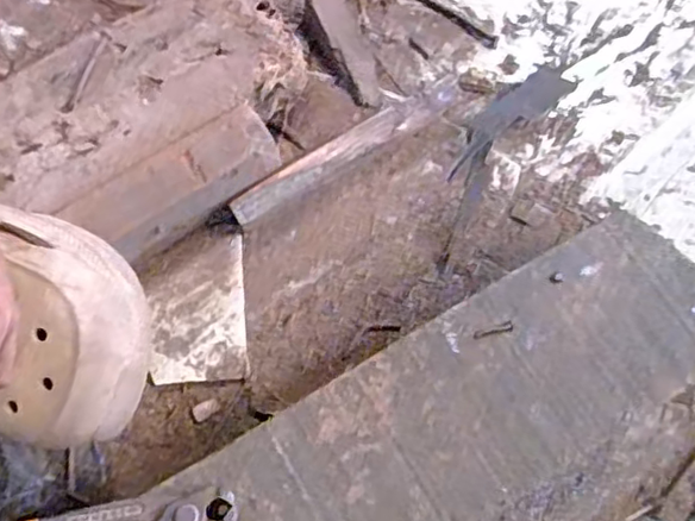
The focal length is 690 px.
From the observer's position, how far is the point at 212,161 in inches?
17.98

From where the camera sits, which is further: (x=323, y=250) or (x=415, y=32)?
(x=415, y=32)

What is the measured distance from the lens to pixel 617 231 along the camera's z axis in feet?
1.432

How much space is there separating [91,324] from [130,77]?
0.195 meters

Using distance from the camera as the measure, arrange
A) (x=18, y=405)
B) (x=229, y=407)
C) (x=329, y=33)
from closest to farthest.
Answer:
1. (x=18, y=405)
2. (x=229, y=407)
3. (x=329, y=33)

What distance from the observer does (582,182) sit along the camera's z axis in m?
0.526

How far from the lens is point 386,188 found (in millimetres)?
523

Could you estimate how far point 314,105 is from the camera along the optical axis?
1.780 feet

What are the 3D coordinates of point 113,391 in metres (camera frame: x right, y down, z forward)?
(-0.129, 0.073, 0.383)

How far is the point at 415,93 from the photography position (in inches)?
21.08

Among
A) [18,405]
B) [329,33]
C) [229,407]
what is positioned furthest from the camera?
[329,33]

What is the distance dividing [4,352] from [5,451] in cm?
15.7

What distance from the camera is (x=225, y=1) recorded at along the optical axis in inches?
19.98

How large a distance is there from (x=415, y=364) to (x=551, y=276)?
10.0 cm

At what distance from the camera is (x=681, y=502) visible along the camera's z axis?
457 mm

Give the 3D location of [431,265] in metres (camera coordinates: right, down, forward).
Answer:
(0.061, 0.004, 0.506)

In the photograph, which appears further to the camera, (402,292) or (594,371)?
(402,292)

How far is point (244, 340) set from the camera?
49.1 cm

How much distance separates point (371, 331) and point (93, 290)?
0.192m

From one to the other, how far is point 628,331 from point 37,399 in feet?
1.119

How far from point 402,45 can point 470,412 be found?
304 millimetres

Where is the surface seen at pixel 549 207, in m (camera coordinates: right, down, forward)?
(0.151, -0.040, 0.520)
